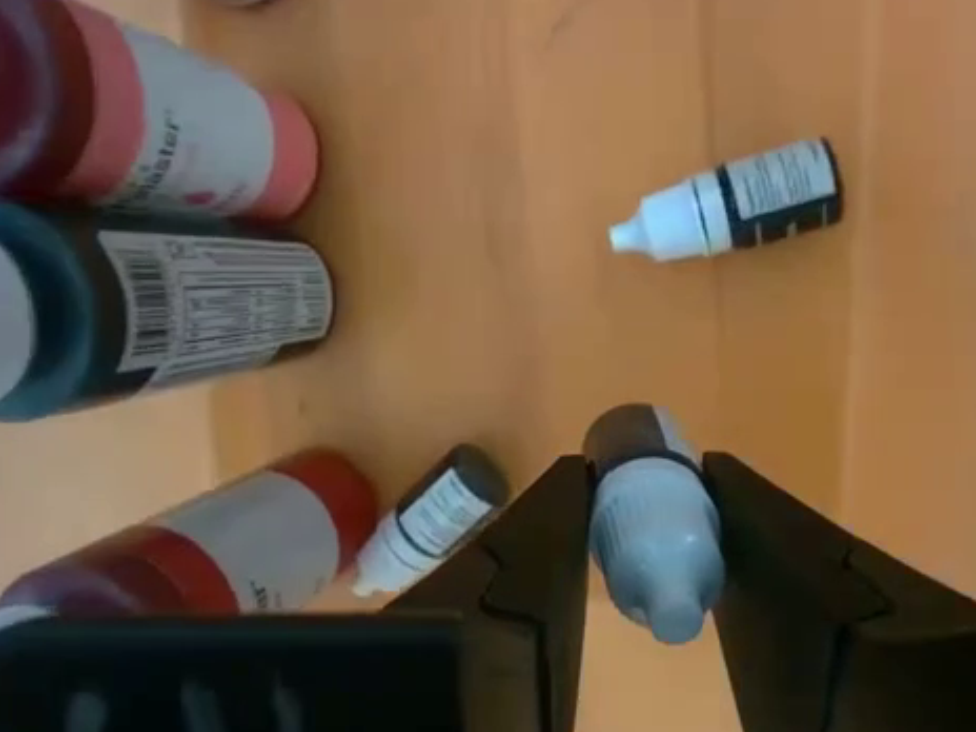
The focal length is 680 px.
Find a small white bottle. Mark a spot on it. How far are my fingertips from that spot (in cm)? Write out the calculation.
Where the fingertips would meet: at (652, 489), depth ≈ 11.0 cm
Small white bottle: at (760, 198), depth ≈ 13.8 cm
Ahead = object depth - fingertip depth = 13.8 - 11.0 = 2.8 cm
Right of the fingertips ≈ 2.4 cm
Down from the fingertips ≈ -5.4 cm
Total distance = sqrt(ahead^2 + right^2 + down^2) = sqrt(2.8^2 + 2.4^2 + (-5.4)^2) = 6.5 cm
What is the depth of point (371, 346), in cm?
17.8
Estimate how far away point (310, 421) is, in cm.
18.4
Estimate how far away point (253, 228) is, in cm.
15.6
